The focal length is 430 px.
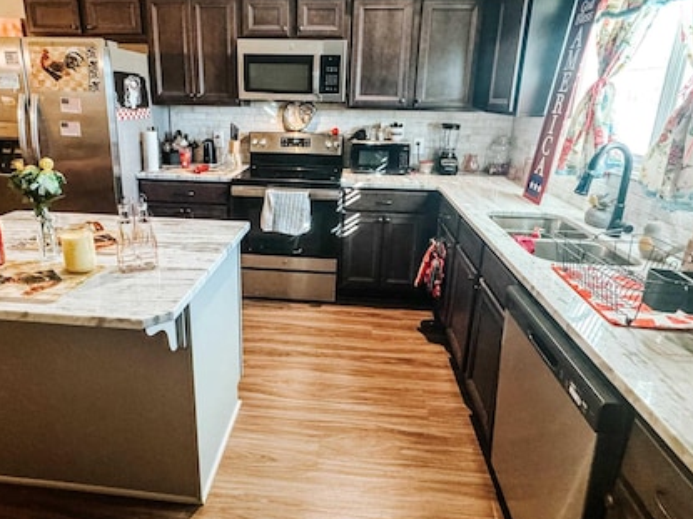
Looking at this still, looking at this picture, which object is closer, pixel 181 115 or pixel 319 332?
pixel 319 332

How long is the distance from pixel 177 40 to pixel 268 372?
256 centimetres

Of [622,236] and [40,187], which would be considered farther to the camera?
[622,236]

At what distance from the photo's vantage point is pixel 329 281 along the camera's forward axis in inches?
131

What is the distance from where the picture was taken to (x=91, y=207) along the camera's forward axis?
3.03 metres

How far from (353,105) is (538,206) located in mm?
1518

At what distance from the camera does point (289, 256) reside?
3288mm

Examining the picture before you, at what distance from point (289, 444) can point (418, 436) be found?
0.62 metres

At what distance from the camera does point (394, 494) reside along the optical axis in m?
1.89

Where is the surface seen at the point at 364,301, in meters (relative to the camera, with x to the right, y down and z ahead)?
(0.12, 0.31, 3.45)

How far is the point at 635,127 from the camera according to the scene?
225 centimetres

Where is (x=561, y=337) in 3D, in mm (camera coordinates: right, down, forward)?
(629, 222, 1363)

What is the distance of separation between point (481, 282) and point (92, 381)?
1.72 meters

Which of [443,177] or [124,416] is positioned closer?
[124,416]

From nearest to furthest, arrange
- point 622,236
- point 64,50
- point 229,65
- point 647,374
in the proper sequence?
point 647,374 → point 622,236 → point 64,50 → point 229,65

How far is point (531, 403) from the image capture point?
4.92 feet

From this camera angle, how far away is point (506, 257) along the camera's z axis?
181cm

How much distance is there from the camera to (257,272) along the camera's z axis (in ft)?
10.9

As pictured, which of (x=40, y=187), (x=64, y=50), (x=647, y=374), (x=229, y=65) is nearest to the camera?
(x=647, y=374)

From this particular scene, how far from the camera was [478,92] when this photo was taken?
10.6ft

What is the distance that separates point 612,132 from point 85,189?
335cm

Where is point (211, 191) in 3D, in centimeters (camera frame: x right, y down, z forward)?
(-103, -53, 316)

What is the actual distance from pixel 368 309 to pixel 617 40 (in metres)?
2.23
